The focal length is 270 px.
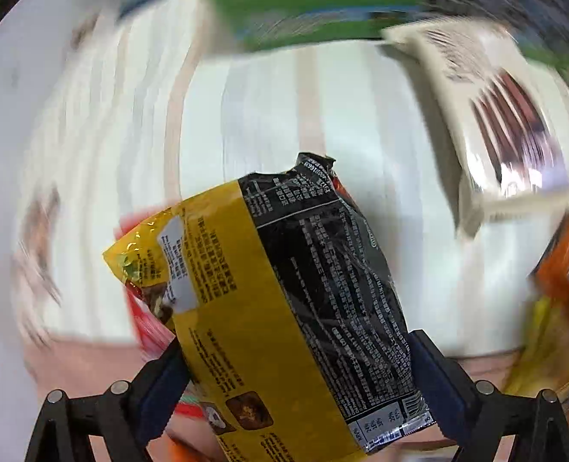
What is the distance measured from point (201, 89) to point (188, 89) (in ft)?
0.054

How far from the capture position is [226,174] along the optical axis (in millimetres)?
177

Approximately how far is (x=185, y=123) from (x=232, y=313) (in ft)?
0.573

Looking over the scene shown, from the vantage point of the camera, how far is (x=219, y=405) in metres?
0.080

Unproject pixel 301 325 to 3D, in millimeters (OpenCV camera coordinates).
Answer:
(5, 31, 81)

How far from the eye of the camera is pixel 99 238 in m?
0.202

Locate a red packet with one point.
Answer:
(144,321)

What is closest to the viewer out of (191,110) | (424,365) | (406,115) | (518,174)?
(424,365)

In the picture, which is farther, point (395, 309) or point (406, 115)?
point (406, 115)

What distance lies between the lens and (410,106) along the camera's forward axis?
152mm

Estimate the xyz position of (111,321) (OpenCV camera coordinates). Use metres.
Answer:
(-0.156, 0.076, 0.187)

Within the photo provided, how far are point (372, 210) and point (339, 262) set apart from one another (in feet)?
0.250

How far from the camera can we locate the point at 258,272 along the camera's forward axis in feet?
0.278

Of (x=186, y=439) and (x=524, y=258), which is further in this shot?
(x=186, y=439)

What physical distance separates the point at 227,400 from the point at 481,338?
150 millimetres

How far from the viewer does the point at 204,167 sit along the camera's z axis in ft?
0.599

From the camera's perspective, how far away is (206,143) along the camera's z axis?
0.609 feet

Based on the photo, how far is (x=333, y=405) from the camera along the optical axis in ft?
0.248
